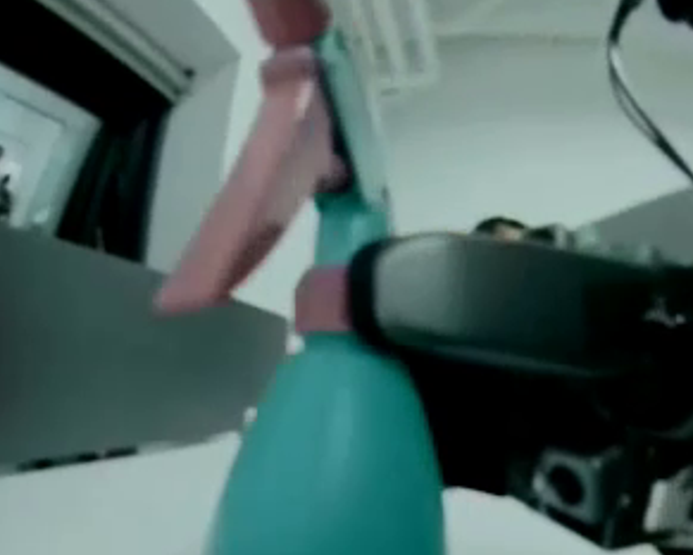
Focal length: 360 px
The distance from the camera to point (120,189) minus the distance to point (382,384) comes out to 903 millimeters.
Relative to the camera, point (189,203) is deeper than point (256,322) by 267 millimeters.
Point (325,358) has a depth from the camera of 66 millimeters.
Measured point to point, point (382,384) and point (325,358) are 12 millimeters apart.
Looking at point (603,208) and point (367,456), the camera sits closer to point (367,456).
distance from point (189,203) to point (120,189) is roughly 255 millimeters
Point (367,456) and point (603,208) are 2299 millimeters apart.
